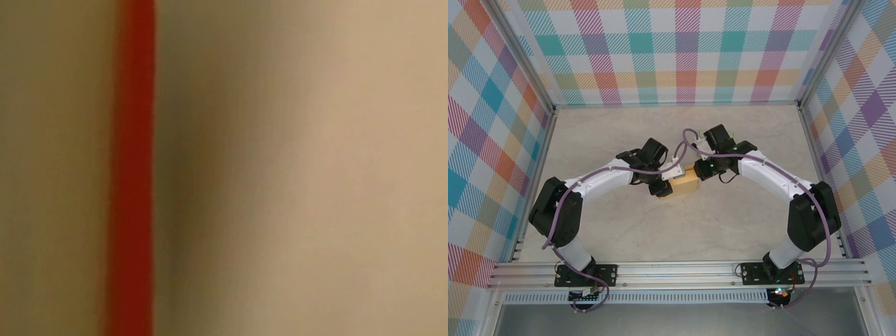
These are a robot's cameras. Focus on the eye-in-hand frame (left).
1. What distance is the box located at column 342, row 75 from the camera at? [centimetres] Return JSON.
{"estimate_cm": 6.3}
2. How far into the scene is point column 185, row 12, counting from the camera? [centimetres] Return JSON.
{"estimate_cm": 6.3}
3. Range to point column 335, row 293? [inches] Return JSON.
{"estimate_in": 2.5}
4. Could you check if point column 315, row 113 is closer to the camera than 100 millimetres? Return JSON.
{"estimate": true}
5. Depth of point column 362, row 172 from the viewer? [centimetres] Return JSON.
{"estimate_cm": 6.4}
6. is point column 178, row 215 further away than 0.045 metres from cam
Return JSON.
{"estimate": true}
